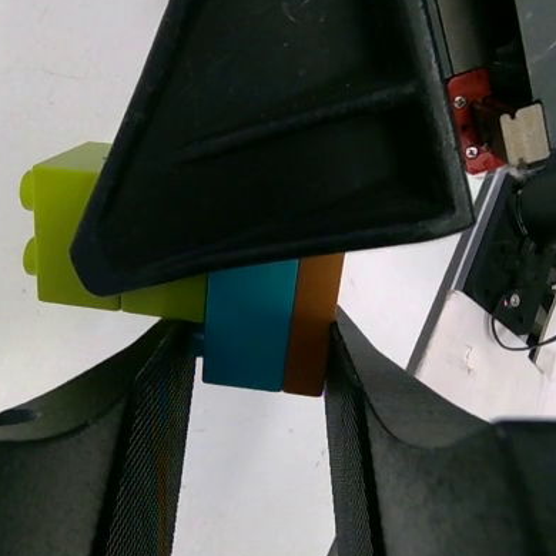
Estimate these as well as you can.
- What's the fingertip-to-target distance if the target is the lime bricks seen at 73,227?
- Around 2.1 inches to the lime bricks seen at 73,227.
